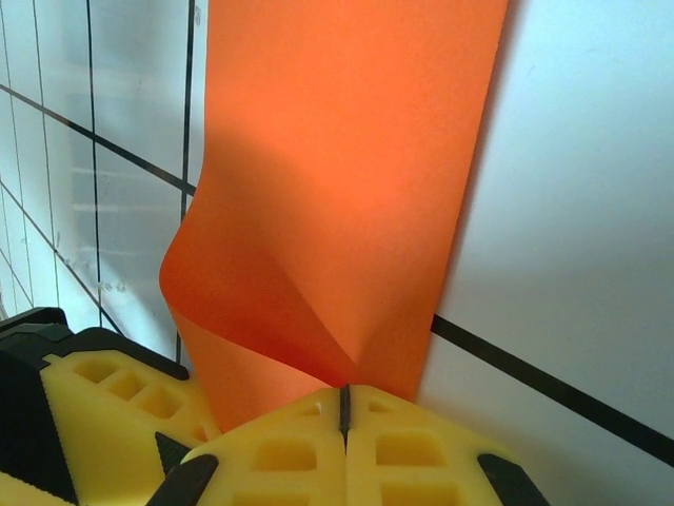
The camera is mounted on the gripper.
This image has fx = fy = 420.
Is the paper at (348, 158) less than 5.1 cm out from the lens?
nope
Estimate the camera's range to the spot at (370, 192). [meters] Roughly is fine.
Maybe 0.09 m.
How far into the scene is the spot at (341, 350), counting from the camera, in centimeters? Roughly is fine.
Maybe 10 cm.
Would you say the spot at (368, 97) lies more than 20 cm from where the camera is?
nope
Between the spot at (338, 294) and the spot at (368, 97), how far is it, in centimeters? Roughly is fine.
I'd say 4 cm.
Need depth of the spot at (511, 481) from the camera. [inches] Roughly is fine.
It's 2 in away.
